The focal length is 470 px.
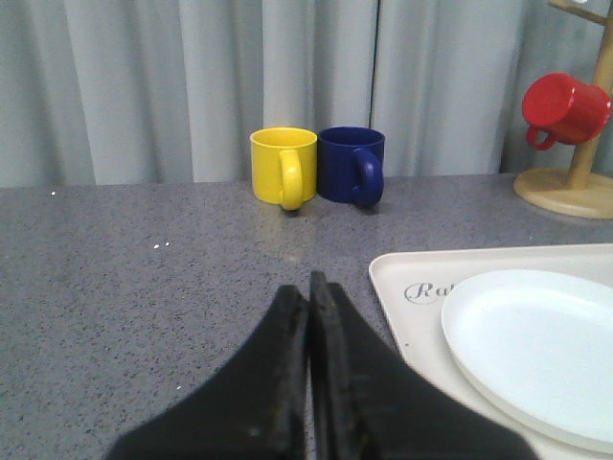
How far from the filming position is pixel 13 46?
60.5 cm

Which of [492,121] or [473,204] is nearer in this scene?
[473,204]

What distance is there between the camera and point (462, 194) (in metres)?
0.647

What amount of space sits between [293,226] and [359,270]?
0.118m

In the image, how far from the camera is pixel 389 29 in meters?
0.604

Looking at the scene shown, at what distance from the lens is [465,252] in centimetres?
48.1

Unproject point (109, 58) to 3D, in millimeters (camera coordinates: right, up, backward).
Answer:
(-254, 192, -607)

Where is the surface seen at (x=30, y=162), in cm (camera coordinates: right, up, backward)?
(-38.8, 6.5, -66.3)

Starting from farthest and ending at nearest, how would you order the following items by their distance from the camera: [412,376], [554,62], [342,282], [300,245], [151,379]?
[554,62] > [300,245] > [342,282] > [151,379] > [412,376]

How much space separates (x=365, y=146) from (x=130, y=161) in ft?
1.095

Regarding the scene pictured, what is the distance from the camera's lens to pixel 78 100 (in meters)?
0.644

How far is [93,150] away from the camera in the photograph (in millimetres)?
651

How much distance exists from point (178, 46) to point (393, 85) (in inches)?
11.42

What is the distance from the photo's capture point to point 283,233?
1.779ft

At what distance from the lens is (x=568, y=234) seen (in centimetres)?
54.1

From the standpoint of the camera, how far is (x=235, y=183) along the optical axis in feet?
2.230

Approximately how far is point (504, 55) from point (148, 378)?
0.578 meters

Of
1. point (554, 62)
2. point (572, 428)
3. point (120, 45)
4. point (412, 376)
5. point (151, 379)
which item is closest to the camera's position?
point (412, 376)

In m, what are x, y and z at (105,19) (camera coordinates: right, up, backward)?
(-0.250, 0.234, -0.587)

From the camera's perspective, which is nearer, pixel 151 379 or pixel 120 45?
pixel 151 379

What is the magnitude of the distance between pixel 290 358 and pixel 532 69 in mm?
699

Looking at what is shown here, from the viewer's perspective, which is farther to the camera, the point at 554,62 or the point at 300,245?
the point at 554,62

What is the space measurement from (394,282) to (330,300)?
0.355 metres
